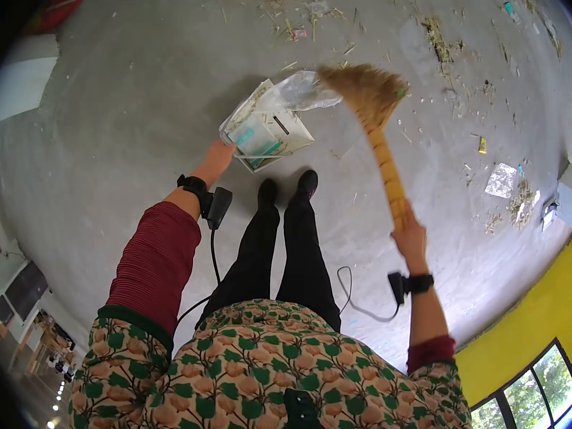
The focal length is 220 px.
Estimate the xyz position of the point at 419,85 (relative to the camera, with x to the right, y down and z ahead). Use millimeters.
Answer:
(638, -642, 796)

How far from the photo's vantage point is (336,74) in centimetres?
63.5

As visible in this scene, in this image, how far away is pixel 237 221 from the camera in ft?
3.663

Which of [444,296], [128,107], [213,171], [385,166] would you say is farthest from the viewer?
[444,296]

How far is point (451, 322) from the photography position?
1529 millimetres

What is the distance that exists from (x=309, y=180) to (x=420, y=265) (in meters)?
0.725

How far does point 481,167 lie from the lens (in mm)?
952

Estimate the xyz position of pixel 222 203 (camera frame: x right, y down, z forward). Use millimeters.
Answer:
(-108, -19, 366)

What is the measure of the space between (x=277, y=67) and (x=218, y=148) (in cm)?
65.4

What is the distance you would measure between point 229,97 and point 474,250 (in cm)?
190.1

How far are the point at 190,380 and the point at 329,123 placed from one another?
3.338 ft

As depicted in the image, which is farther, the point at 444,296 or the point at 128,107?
the point at 444,296

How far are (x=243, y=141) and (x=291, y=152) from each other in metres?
0.227

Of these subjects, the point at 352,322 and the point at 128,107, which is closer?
the point at 128,107

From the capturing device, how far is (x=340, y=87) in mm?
619

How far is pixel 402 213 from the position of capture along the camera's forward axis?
0.431 meters

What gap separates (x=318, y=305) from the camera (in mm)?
545

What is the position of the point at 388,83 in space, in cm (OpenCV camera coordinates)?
(33.1, -43.9, 57.8)

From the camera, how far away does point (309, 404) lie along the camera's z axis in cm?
13.3

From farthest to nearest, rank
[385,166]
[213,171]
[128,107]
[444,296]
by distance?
[444,296] → [128,107] → [385,166] → [213,171]

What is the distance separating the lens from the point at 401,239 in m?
0.393

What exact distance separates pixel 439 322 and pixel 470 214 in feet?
4.142

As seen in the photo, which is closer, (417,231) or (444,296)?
(417,231)
